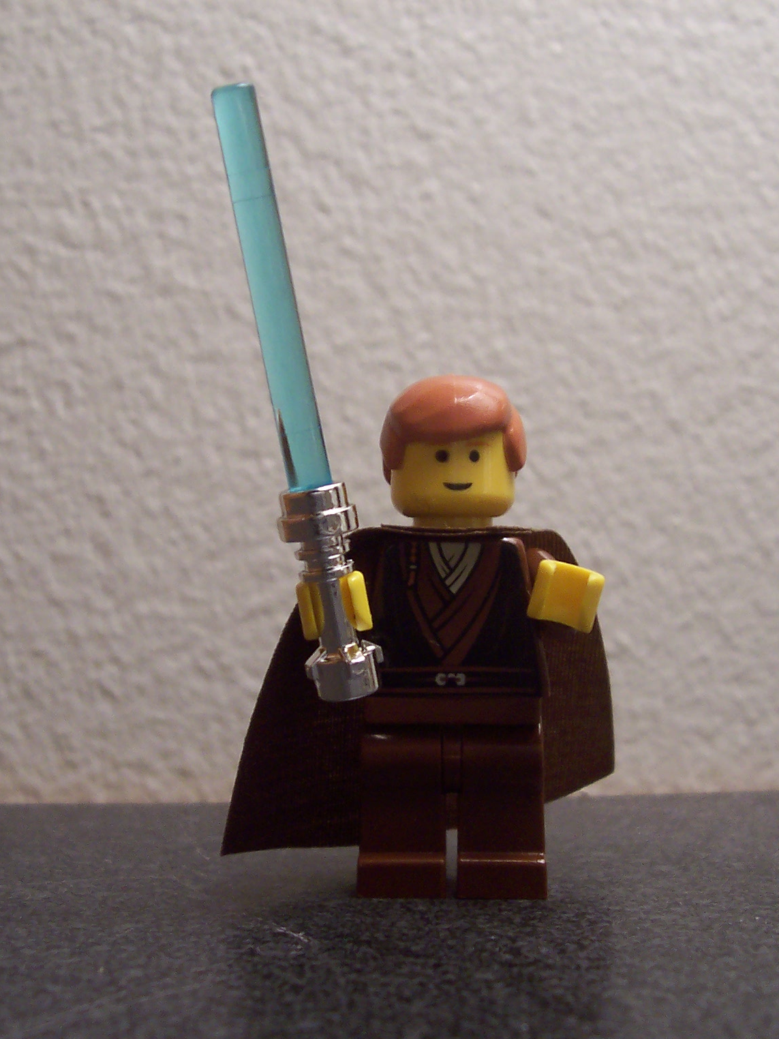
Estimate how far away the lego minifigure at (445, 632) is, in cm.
12.3
